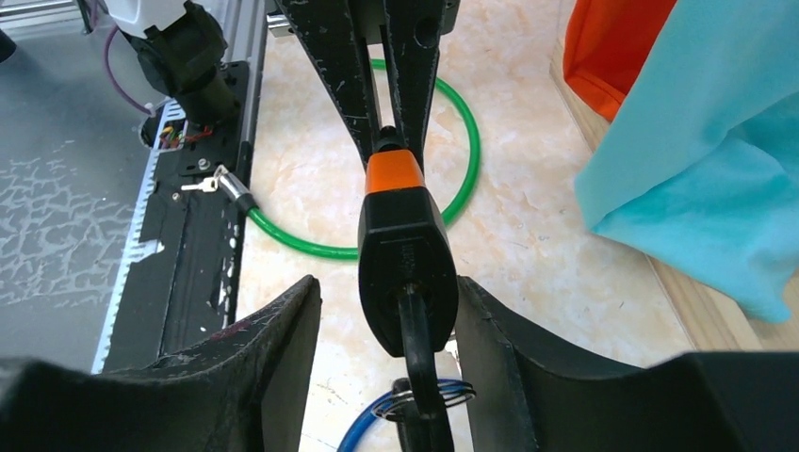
Q1. What side-to-side motion aligns the claw with the key?
A1. Left 22.2 cm.

